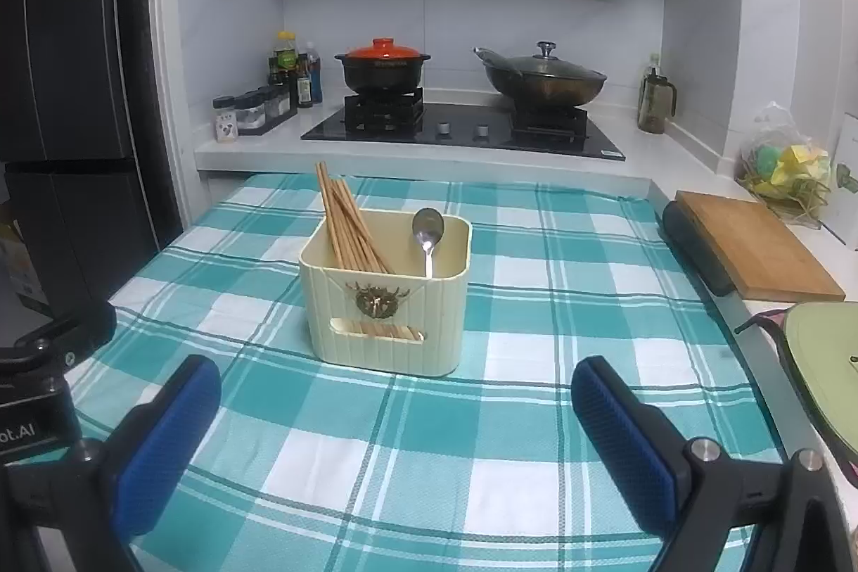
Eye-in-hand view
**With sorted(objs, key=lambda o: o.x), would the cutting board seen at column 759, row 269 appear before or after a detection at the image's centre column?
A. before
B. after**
B

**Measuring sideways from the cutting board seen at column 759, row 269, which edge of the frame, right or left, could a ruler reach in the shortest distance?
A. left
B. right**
B

